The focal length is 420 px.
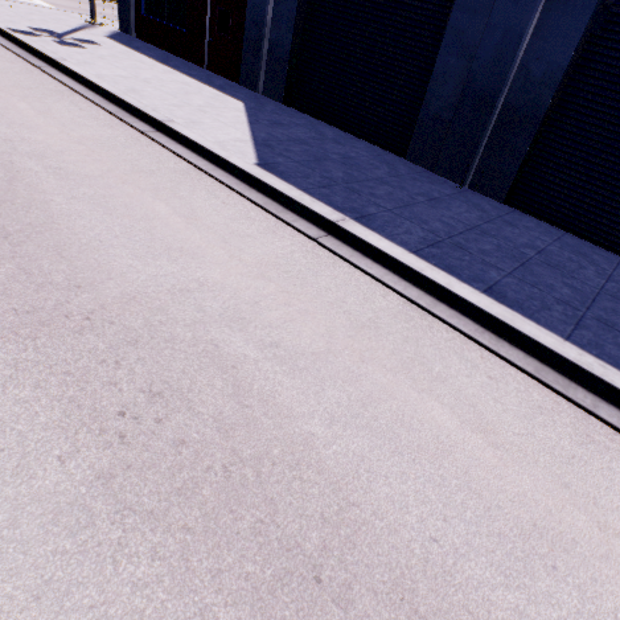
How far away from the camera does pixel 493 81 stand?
9194 mm

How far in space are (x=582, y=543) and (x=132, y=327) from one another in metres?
4.46

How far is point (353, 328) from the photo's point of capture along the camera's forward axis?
5060 millimetres

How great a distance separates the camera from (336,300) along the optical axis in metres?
5.48

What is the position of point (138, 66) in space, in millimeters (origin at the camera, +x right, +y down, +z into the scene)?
(-5178, -7452, 13397)

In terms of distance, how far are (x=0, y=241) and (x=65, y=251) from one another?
2.18 feet

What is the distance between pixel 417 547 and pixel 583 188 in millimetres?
9274

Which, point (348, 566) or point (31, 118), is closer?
point (348, 566)

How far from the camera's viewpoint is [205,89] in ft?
42.5

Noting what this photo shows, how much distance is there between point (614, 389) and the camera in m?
4.68

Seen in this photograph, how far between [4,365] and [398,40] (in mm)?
11581

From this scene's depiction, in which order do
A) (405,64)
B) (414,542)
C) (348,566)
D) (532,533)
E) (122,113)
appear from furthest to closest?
(405,64) → (122,113) → (532,533) → (414,542) → (348,566)

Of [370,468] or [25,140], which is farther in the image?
[25,140]

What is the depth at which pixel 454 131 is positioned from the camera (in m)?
10.2

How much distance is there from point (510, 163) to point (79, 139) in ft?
30.0

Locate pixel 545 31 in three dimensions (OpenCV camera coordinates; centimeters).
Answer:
(496, -586, 840)

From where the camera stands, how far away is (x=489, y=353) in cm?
518

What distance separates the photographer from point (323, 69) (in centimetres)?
1286

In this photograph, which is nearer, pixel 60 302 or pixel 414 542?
pixel 414 542

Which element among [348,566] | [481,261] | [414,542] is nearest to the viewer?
[348,566]

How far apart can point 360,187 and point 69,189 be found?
5.06 metres

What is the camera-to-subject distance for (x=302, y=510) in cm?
312

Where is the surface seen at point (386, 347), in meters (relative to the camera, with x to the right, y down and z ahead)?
(0.92, 0.43, 4.89)
